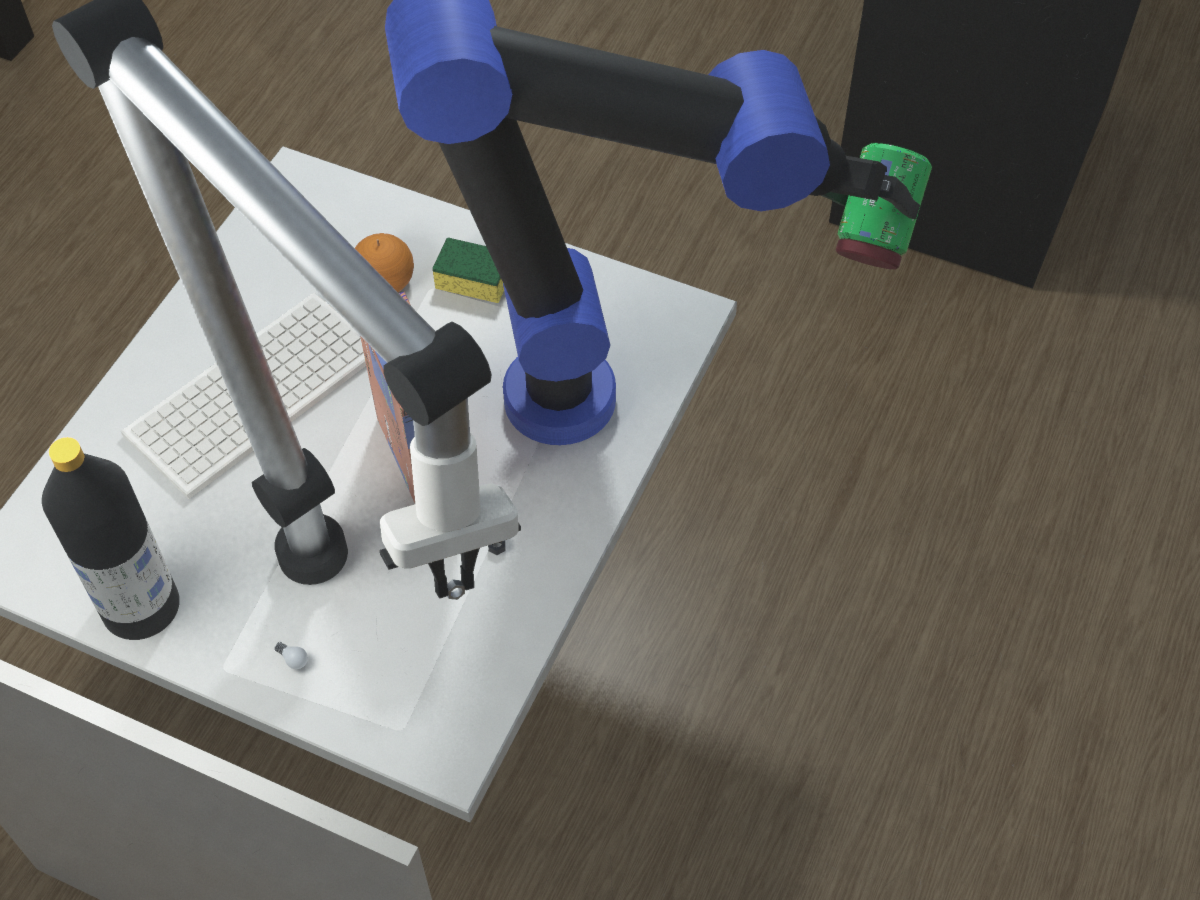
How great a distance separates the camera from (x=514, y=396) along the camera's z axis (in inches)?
77.86

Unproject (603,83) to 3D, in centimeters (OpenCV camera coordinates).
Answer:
(0.3, -33.9, 152.8)

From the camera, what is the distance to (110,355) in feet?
9.411

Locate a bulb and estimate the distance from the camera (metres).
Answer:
(292, 655), 1.797 metres

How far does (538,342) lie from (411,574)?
30.4 cm

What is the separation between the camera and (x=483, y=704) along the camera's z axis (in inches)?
70.46

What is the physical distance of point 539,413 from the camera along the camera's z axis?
196.3cm

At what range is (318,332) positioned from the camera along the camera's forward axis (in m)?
2.058

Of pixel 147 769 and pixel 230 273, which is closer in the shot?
pixel 230 273

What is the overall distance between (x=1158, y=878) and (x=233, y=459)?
1409 millimetres

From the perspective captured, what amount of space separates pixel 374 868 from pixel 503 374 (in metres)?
0.677

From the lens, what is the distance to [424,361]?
4.344ft

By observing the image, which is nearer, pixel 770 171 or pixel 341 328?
pixel 770 171

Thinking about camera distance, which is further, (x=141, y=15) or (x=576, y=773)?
(x=576, y=773)

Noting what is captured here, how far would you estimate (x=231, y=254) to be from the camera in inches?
84.77

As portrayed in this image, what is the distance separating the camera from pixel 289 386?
2011 millimetres

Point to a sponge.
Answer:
(467,271)

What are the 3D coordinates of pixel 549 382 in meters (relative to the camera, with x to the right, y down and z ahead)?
(-0.059, -0.078, 1.922)

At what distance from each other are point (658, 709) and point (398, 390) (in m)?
1.242
